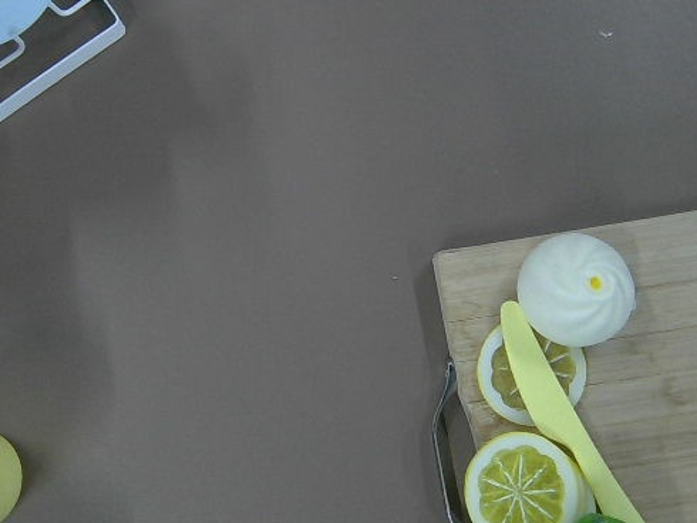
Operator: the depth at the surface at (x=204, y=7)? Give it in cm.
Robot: 41.3 cm from the camera.
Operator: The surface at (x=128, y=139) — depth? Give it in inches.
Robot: 15.8 in, roughly.
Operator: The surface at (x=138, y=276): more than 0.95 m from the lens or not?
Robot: no
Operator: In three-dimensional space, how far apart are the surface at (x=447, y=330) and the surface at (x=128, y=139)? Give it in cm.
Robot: About 22.3 cm, straight-line.
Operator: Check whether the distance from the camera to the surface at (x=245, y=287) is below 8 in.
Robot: no
